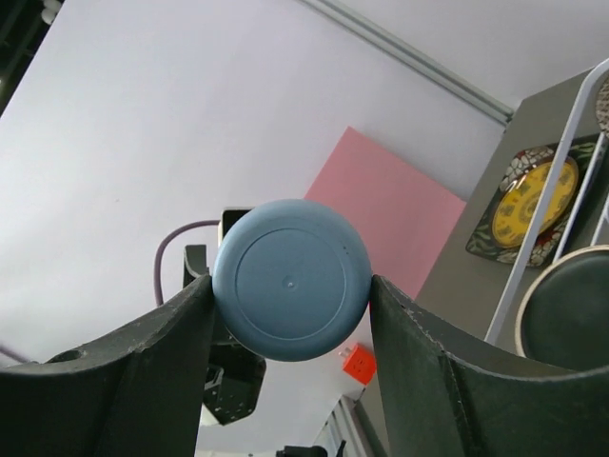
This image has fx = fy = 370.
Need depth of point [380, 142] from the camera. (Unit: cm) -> About 82.1 centimetres
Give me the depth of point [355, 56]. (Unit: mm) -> About 808 millimetres
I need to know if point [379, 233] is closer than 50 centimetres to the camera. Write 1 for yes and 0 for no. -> 0
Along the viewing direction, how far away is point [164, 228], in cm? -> About 79.4 centimetres
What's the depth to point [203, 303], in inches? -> About 4.8 inches
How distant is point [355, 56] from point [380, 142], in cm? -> About 19.3 centimetres
